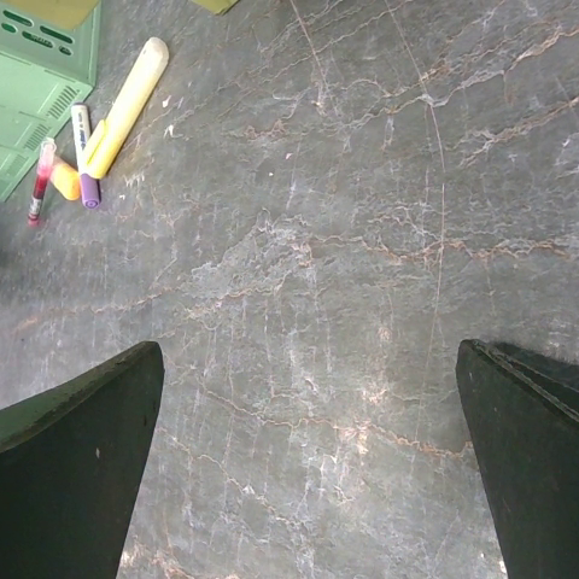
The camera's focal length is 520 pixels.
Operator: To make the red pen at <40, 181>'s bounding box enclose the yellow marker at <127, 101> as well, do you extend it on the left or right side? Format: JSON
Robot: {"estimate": "right"}
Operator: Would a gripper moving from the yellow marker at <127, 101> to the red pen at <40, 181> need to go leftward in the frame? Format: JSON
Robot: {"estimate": "yes"}
